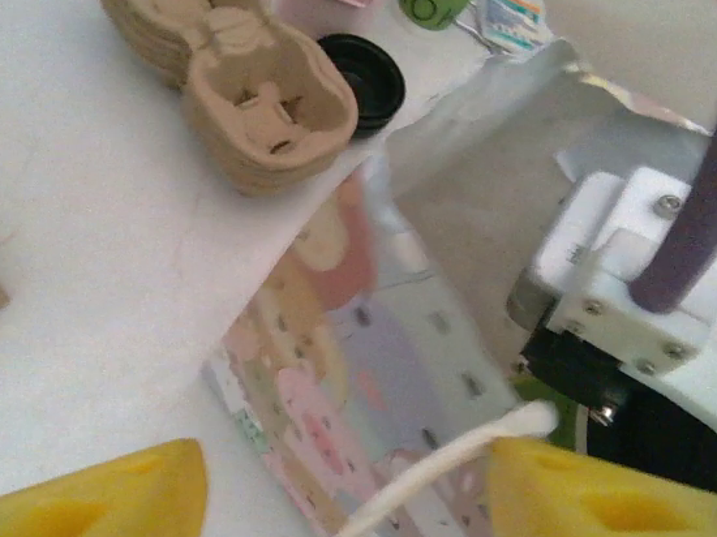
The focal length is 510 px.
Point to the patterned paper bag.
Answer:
(363, 392)

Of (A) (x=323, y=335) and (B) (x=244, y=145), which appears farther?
(B) (x=244, y=145)

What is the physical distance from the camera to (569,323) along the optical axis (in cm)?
11.2

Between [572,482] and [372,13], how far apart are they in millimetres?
460

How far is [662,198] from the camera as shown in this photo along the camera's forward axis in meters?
0.122

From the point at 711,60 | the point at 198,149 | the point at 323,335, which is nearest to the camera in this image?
the point at 323,335

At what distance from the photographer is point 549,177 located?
178 millimetres

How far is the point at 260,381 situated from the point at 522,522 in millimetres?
199

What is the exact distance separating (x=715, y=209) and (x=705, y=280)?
2.1cm

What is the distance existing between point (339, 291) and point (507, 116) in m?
0.079

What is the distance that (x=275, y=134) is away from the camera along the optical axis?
383mm

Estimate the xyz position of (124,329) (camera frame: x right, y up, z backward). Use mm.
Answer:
(-154, -40, -330)

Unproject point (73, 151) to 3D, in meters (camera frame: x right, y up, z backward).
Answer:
(-0.204, 0.084, -0.357)

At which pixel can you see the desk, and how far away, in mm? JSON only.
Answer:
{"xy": [50, 158], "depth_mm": 349}

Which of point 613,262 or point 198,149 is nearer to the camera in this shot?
point 613,262

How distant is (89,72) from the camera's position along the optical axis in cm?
38.4

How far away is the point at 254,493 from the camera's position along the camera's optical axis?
1.071 feet

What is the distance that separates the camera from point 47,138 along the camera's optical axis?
35.3 cm

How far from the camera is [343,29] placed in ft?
1.493
